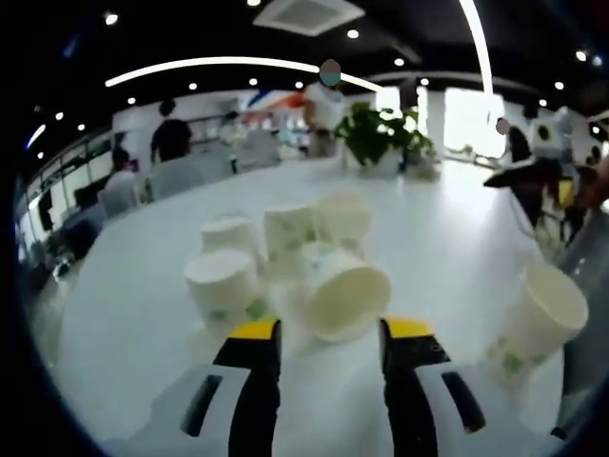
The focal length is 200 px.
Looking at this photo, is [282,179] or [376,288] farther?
[282,179]

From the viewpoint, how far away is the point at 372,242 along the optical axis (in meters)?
0.319

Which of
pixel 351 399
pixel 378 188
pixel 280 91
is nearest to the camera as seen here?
pixel 351 399

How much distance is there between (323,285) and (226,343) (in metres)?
0.077

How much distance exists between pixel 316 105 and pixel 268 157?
1.045 m

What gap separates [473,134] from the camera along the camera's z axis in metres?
3.371

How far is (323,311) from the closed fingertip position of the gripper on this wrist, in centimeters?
3.0

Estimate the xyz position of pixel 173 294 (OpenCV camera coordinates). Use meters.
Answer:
(-0.204, 0.082, 0.209)

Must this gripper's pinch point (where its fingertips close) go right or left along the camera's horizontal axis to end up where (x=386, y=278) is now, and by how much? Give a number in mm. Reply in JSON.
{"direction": "right", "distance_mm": 51}

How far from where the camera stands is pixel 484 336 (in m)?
0.138

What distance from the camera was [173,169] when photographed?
0.763m

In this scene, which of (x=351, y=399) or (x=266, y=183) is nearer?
(x=351, y=399)

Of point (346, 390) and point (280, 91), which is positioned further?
point (280, 91)

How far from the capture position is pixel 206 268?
12.4 cm

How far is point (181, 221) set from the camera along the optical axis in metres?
0.446

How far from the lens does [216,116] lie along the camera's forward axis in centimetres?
374.6

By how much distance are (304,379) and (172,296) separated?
0.205 m

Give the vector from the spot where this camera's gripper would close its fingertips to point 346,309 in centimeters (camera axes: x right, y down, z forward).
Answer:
(2.1, 1.4, 3.7)

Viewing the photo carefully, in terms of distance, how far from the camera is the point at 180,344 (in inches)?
5.72

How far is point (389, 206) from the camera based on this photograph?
1.538 feet

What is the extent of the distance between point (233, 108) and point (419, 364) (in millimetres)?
5482

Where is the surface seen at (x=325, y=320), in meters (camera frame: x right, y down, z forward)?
(0.001, 0.071, 0.157)

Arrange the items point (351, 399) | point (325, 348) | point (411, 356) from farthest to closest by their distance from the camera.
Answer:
1. point (325, 348)
2. point (351, 399)
3. point (411, 356)

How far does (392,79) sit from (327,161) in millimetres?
4775

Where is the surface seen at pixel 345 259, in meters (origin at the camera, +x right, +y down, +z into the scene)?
(0.016, 0.019, 0.151)

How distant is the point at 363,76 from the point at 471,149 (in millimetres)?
3170

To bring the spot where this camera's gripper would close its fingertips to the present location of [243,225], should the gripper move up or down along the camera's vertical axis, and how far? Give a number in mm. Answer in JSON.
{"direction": "up", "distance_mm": 59}
